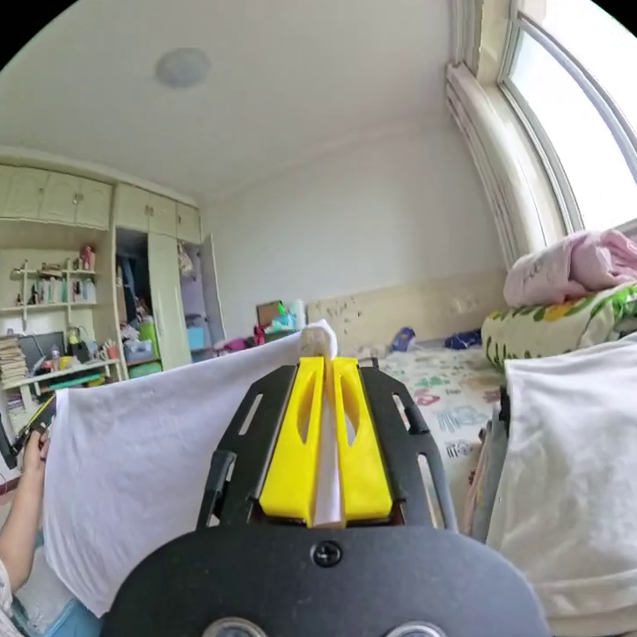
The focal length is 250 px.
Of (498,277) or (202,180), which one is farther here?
(202,180)

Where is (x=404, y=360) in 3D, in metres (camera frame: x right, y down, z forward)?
(0.663, 0.309, 1.832)

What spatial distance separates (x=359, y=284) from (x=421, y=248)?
79.2 centimetres

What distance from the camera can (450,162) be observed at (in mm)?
2408

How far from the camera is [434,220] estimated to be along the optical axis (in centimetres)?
250.9

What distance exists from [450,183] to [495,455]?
3.033 m

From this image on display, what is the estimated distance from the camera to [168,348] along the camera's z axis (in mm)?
2740

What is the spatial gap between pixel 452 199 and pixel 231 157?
277.6 centimetres

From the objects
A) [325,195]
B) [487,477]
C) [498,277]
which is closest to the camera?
[487,477]

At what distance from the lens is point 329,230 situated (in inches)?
115.58

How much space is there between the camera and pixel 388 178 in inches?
105.84

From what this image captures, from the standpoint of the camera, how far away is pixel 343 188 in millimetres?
2887

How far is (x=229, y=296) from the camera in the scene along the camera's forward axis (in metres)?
3.395

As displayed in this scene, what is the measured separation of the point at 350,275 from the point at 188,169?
2649 millimetres

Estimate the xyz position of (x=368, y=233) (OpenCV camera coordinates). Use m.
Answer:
(0.552, -0.981, 2.770)

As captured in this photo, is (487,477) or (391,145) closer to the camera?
(487,477)

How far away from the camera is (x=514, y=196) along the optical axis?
4.890ft

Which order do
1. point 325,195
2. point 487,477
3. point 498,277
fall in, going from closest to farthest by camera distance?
1. point 487,477
2. point 498,277
3. point 325,195

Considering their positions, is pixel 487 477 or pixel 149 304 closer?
pixel 487 477

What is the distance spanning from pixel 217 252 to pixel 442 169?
3.132m

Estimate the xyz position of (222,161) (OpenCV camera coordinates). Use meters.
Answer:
(-1.294, -2.167, 2.958)

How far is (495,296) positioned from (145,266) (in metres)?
4.134

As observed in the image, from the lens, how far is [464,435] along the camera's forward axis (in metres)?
0.521
